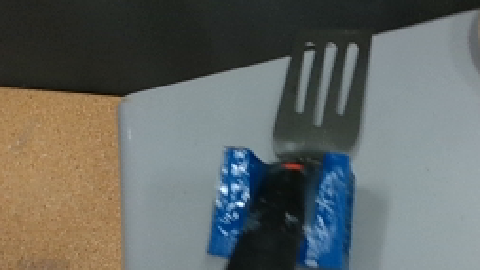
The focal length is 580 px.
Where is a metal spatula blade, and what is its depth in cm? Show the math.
Location: (300, 137)
Endpoints: (283, 89), (364, 99)
Span in pixels = sqrt((364 - 283)^2 + (99 - 89)^2) = 82 px
Physical span: about 4.2 cm
Distance from the camera = focal length * physical span / span in pixels = 580 * 4.2 / 82 = 29.7 cm
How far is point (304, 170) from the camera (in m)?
0.23
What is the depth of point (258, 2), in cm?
50.8
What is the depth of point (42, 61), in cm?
62.1
